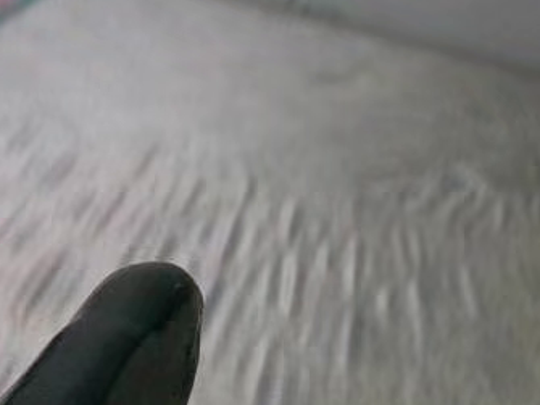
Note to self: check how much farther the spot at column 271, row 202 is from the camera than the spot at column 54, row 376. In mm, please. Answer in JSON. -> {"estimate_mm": 744}
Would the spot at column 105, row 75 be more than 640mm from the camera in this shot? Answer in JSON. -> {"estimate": true}
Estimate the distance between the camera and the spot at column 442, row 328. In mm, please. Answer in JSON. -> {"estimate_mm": 669}
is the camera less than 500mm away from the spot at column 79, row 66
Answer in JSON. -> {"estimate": false}
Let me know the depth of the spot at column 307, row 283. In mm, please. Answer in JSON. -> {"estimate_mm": 695}
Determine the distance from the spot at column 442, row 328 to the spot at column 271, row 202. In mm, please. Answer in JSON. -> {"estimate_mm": 265}
